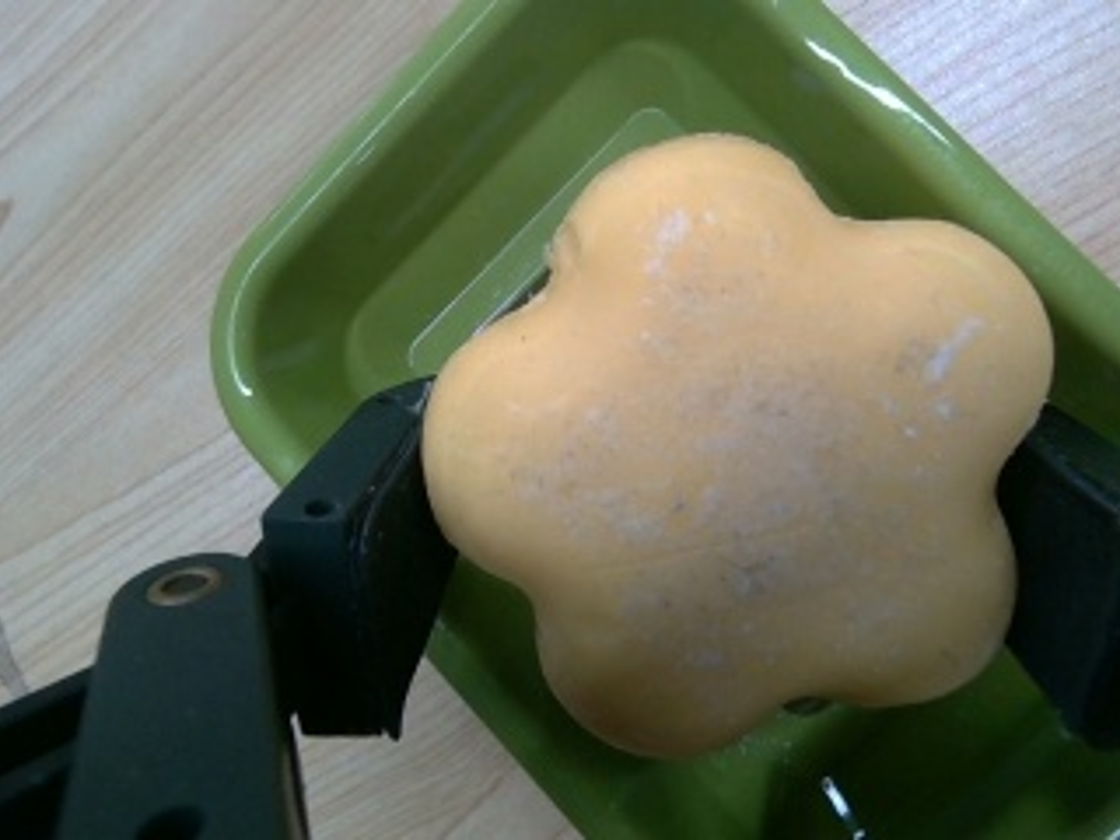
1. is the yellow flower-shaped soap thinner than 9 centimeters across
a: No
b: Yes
b: Yes
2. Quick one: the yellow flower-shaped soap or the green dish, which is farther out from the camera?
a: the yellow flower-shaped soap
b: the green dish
b: the green dish
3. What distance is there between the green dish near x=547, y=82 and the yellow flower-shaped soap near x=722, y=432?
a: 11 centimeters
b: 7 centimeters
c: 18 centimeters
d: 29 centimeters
b: 7 centimeters
